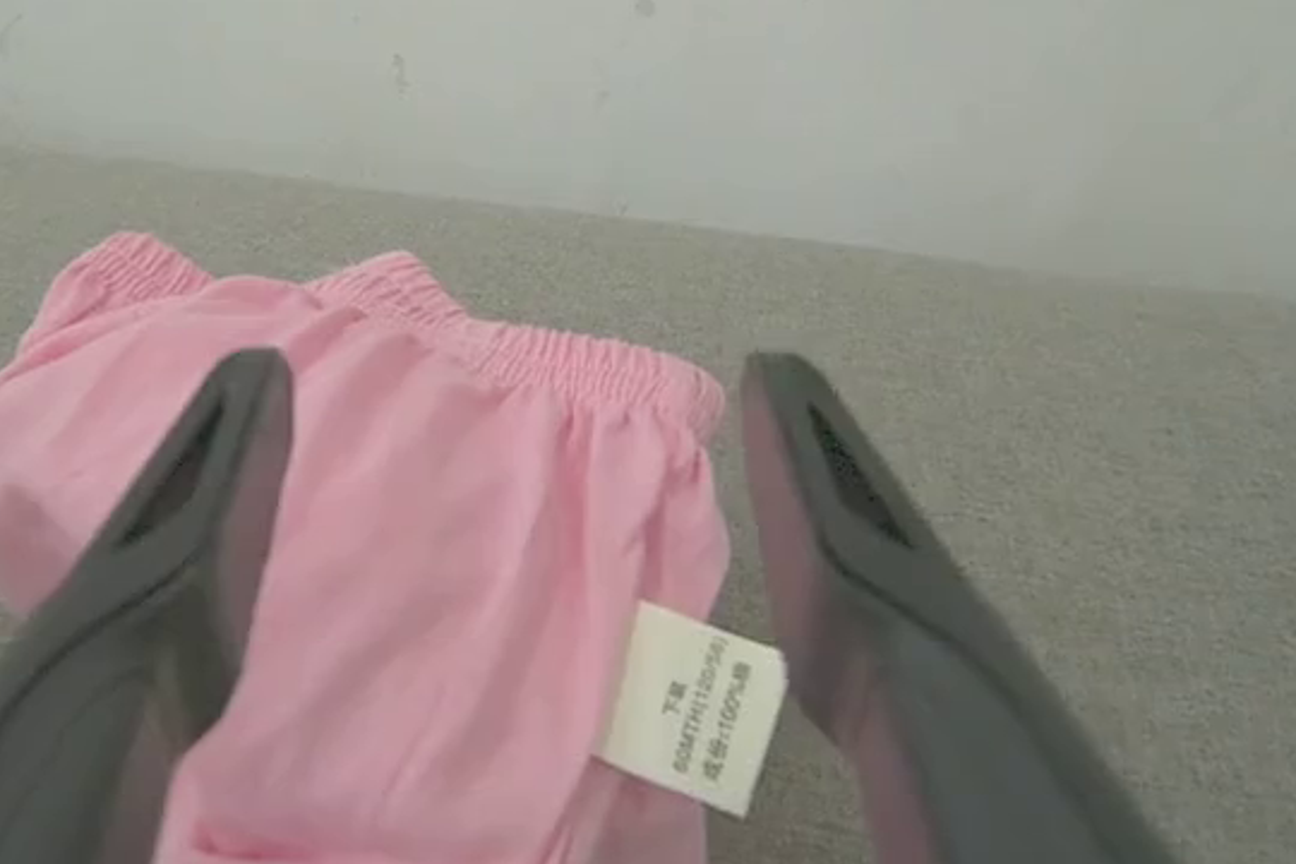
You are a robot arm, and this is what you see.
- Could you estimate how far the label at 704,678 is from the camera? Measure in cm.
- around 18.4 cm
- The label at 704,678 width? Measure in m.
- around 0.024 m
